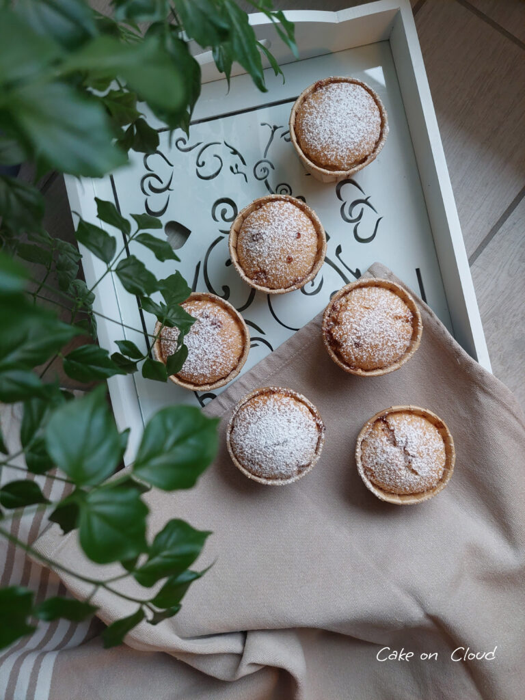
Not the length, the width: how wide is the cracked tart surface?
about 0.064 meters
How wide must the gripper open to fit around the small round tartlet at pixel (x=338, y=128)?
about 0.065 meters
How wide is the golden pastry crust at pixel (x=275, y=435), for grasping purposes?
about 0.063 meters
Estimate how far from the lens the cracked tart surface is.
about 0.541 meters
